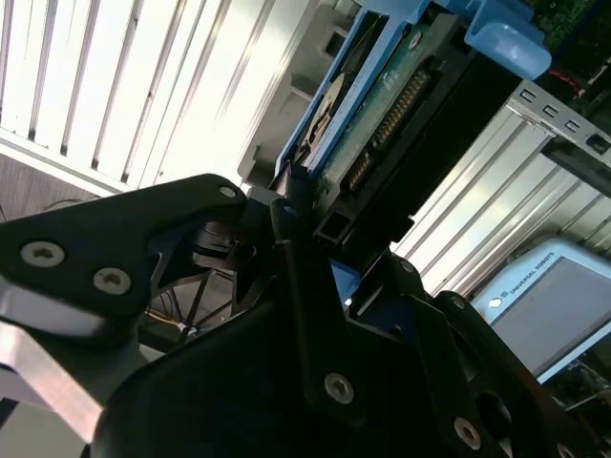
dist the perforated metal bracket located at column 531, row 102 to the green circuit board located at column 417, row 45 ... 21.0 cm
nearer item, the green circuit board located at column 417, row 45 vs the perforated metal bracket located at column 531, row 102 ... The green circuit board
